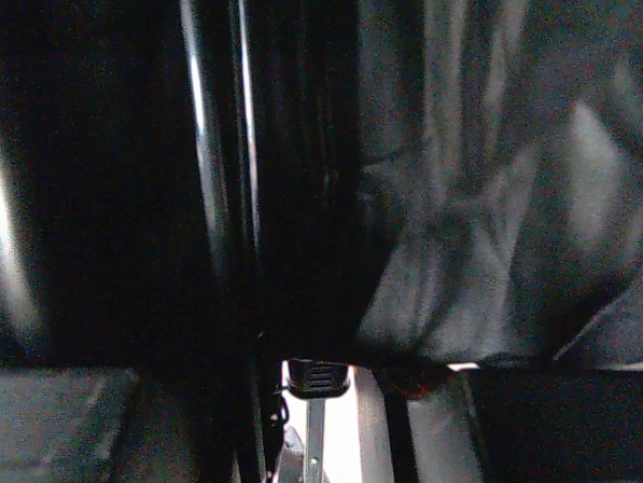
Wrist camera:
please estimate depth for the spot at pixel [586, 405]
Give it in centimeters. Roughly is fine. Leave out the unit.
4
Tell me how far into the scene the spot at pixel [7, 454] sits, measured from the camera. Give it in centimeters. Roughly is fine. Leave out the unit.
4
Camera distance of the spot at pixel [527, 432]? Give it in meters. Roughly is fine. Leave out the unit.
0.04
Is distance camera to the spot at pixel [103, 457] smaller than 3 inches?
yes
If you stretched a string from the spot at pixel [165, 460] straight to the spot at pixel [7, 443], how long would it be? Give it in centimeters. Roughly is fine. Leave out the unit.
3
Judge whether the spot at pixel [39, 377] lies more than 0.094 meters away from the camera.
no
